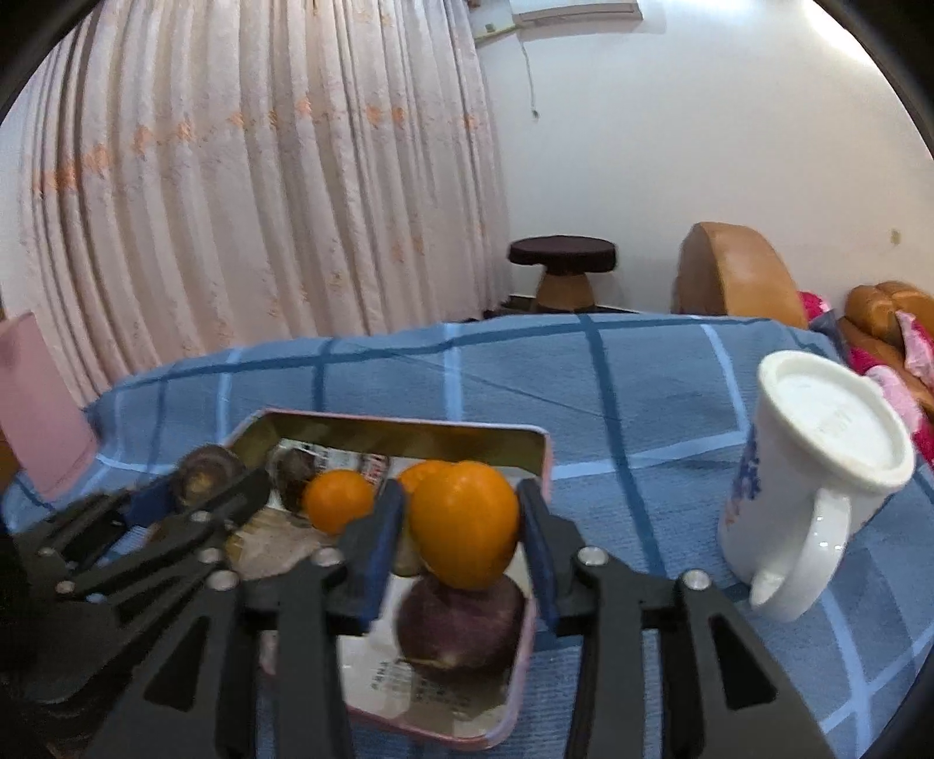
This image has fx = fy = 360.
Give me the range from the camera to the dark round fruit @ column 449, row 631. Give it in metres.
0.096 m from the camera.

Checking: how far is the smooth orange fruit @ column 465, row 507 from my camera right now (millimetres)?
97 mm or so.

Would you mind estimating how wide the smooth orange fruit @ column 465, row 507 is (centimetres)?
About 3.3 cm, judging by the image.

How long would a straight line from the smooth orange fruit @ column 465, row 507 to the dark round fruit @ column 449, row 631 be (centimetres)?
4.3 cm

